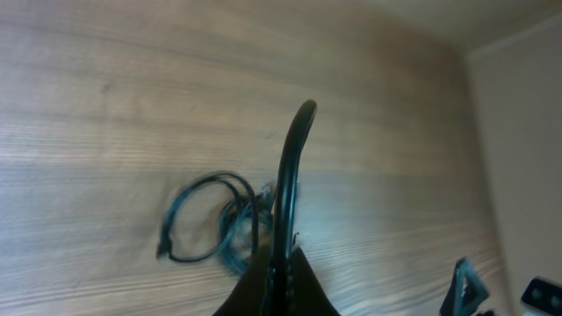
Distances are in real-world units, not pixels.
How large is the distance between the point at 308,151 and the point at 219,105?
0.163 meters

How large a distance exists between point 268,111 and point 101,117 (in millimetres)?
222

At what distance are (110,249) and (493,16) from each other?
953 millimetres

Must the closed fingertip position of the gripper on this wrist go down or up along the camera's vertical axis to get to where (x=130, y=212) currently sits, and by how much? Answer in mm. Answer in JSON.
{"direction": "down", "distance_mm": 27}

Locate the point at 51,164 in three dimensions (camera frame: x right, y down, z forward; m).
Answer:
(-0.234, 0.006, 0.287)

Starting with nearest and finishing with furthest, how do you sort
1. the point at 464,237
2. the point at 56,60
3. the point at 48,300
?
the point at 48,300 < the point at 56,60 < the point at 464,237

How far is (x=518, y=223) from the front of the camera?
766 mm

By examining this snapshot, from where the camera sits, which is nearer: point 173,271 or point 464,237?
point 173,271

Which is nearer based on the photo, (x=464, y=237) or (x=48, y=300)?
(x=48, y=300)

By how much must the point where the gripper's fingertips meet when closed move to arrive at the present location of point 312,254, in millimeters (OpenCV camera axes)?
(48, 115, 345)

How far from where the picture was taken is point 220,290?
356 millimetres

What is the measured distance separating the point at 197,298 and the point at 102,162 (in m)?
0.192

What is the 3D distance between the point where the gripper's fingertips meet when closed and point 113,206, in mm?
283

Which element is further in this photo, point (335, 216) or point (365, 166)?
point (365, 166)

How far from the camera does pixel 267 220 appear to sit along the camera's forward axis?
407 mm

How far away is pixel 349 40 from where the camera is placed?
582mm

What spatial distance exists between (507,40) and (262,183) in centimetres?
85.4

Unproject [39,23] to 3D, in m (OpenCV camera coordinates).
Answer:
(-0.260, -0.146, 0.303)

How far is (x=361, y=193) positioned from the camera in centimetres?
52.2

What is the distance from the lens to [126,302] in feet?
0.987

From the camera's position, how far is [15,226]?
0.265 meters

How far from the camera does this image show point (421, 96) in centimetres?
69.7

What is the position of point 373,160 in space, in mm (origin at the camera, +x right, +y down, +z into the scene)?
(180, 2, 557)

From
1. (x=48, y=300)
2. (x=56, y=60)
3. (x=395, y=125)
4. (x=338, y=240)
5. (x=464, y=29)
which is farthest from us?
(x=464, y=29)

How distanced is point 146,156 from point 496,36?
37.88 inches

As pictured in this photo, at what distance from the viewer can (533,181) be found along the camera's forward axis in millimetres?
742

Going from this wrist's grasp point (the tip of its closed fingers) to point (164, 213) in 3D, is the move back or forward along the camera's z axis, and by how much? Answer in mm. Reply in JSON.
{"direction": "forward", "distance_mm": 241}
